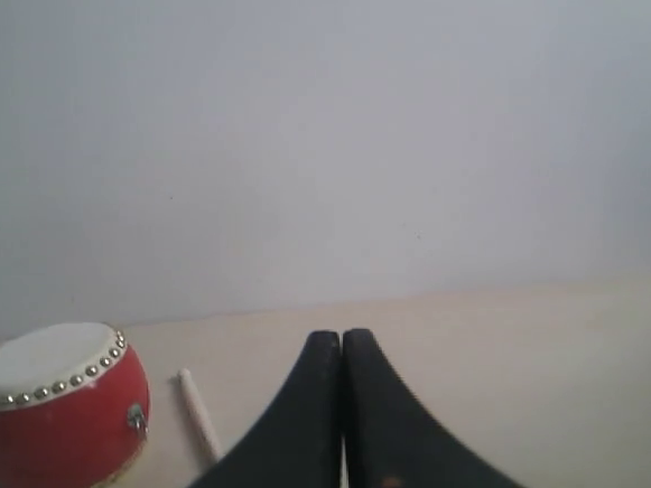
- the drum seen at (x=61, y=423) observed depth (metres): 0.420
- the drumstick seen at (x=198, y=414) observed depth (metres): 0.535
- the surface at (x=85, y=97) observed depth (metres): 0.630
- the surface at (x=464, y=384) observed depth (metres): 0.532
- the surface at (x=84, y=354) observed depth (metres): 0.451
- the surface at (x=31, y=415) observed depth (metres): 0.413
